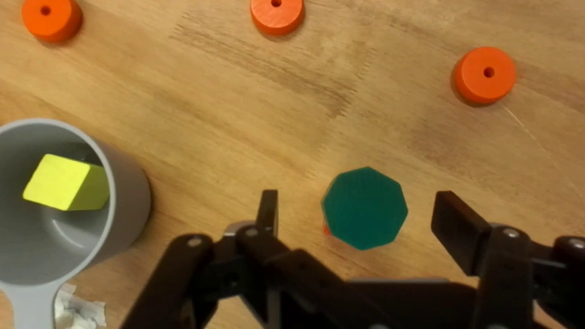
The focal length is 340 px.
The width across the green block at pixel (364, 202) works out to 0.037m.
